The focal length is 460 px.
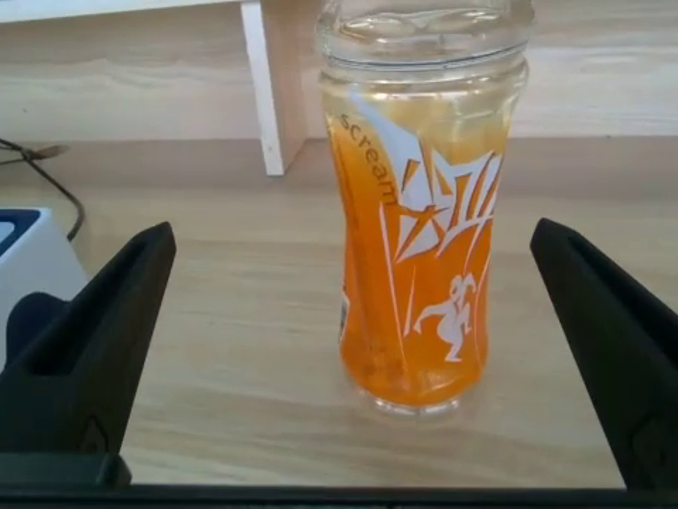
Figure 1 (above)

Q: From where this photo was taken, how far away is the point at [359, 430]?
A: 222mm
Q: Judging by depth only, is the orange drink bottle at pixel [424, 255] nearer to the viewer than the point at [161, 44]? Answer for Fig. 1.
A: yep
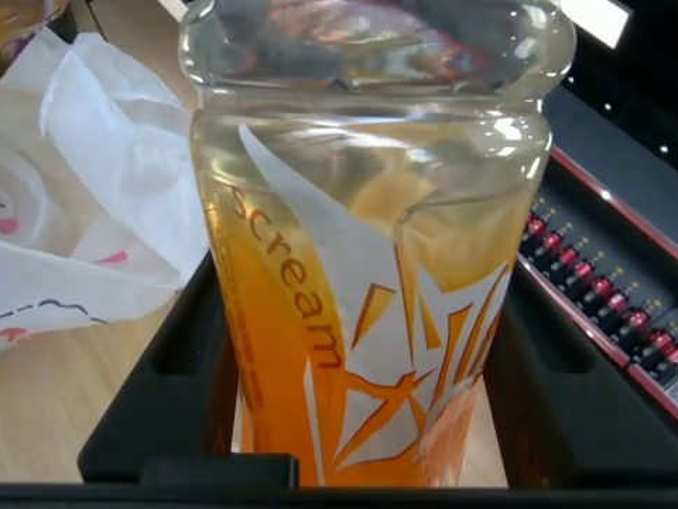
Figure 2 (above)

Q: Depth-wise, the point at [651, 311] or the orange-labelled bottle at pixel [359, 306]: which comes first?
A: the orange-labelled bottle at pixel [359, 306]
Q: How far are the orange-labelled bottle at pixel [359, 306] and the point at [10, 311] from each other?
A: 173mm
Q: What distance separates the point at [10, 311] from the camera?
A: 179mm
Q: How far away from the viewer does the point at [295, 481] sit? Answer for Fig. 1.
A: 203mm
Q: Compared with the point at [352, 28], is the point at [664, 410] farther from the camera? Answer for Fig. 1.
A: nope
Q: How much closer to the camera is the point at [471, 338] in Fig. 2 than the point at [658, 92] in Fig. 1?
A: 358mm
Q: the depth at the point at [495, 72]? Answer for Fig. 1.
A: 132mm
